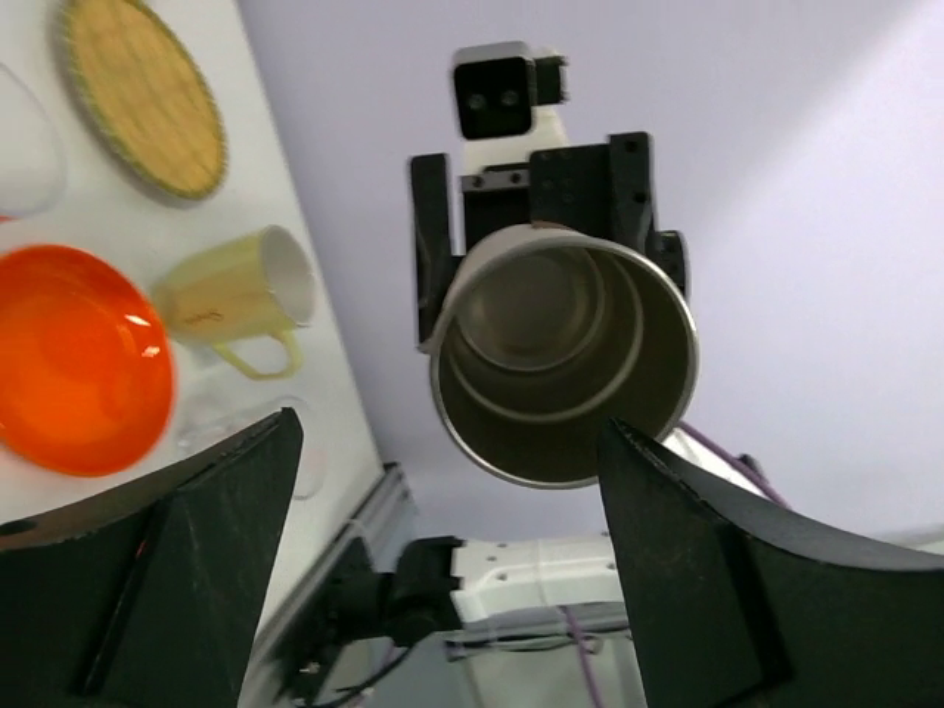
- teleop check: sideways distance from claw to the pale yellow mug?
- 16.5 centimeters to the left.
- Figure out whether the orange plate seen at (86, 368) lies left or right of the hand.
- Left.
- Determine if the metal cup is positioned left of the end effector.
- Nope.
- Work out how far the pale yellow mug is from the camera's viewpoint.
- 42.8 centimeters.
